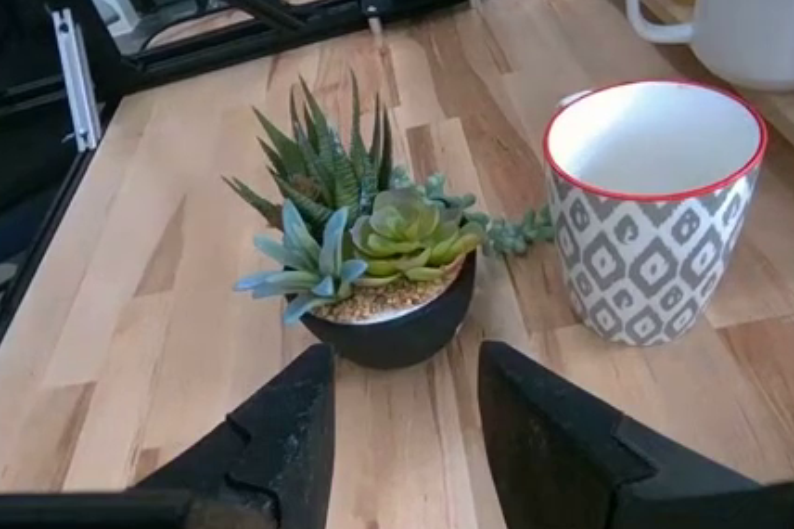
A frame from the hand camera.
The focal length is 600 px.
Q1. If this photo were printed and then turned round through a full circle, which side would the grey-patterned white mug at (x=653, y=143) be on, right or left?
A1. Right.

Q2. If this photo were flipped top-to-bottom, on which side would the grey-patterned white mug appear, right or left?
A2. Right.

